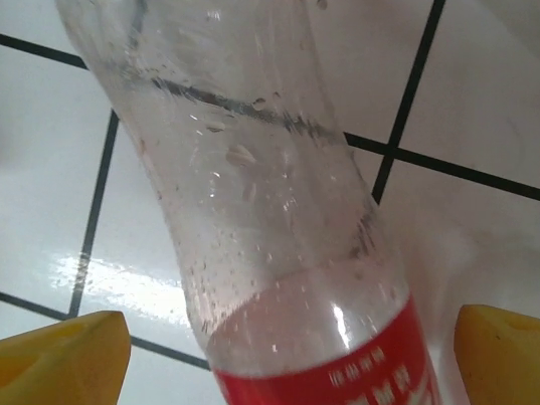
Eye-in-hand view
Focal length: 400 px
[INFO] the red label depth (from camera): 8.5 centimetres.
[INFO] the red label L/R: Right.
